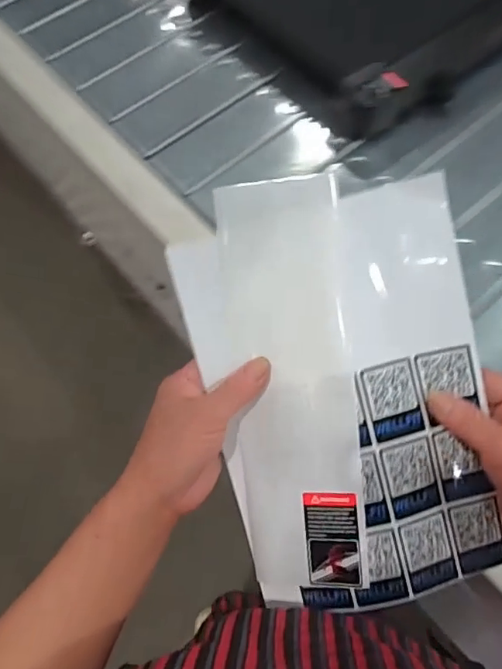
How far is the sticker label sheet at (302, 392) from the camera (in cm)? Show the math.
Endpoints: (272, 180), (310, 585)
Real span ≈ 26.8 cm
Span in the image = sqrt((310 - 272)^2 + (585 - 180)^2) = 407 px
Focal length ≈ 510 px
Depth = focal length * real span / span in the image = 510 * 26.8 / 407 = 33.6 cm
